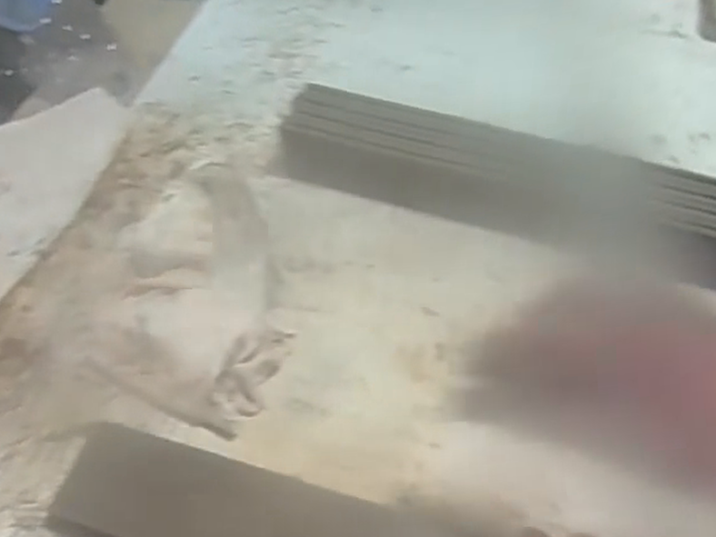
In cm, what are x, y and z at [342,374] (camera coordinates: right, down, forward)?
(-1.2, 8.9, 56.2)

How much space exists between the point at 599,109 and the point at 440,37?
7.90 inches

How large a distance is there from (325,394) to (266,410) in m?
0.05

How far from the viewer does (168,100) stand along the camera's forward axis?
0.79 meters

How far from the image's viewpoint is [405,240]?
634 millimetres

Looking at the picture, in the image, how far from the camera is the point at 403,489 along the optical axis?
0.50 m

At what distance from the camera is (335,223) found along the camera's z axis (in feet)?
2.14

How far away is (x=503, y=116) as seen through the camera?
73.2cm

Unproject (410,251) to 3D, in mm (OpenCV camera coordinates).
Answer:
(48, -12, 626)

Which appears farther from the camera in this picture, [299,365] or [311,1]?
[311,1]

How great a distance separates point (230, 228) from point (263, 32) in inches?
12.56

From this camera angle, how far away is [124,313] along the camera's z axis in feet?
1.84

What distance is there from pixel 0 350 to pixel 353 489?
1.078 feet

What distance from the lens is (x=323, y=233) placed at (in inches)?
25.39

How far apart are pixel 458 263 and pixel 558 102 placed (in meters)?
0.24

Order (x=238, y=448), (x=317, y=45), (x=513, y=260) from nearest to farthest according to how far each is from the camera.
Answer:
(x=238, y=448)
(x=513, y=260)
(x=317, y=45)

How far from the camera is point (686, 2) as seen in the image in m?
0.81

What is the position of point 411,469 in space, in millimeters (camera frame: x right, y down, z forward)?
(40, 152, 506)

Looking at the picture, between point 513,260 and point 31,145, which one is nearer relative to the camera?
point 513,260

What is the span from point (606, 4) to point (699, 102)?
0.596 feet

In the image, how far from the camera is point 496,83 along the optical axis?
2.518 ft

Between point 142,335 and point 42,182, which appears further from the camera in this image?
point 42,182

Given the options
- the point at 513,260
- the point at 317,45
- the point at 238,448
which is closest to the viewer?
the point at 238,448
